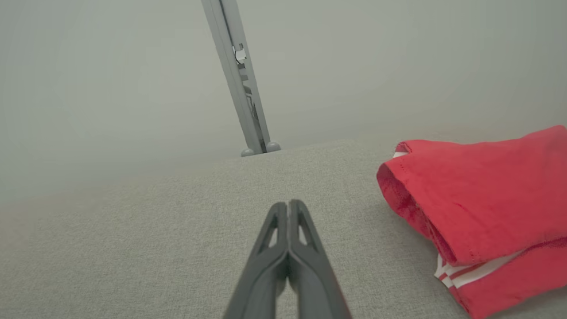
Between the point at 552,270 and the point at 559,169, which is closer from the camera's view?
the point at 552,270

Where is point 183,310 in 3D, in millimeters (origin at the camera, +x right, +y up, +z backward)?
(-90, -136, -244)

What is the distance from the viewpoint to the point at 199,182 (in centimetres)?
44.3

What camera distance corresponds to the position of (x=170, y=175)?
0.49 meters

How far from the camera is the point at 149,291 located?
26.9cm

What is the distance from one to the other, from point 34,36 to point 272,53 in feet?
1.84

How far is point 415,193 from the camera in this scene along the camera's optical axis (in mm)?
226

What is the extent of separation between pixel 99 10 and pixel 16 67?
0.28 metres

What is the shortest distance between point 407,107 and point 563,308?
0.64 meters

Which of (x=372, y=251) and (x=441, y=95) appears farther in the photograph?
(x=441, y=95)

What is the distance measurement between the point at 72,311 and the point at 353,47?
2.322ft

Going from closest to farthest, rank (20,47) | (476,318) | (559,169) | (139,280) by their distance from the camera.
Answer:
(476,318) < (559,169) < (139,280) < (20,47)

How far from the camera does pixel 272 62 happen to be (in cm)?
71.6

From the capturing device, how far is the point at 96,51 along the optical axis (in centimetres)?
69.2

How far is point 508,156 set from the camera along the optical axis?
0.25m

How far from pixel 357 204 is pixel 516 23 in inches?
26.55

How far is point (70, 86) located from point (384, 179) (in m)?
0.81

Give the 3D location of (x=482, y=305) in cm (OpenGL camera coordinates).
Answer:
(14.0, -10.2, -18.7)

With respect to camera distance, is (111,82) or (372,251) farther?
(111,82)

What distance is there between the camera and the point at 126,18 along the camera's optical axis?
2.166ft

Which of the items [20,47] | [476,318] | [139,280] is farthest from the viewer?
[20,47]

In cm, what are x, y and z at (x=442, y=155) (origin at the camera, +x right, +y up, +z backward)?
(14.5, 0.4, -25.8)

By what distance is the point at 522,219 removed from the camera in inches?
7.83
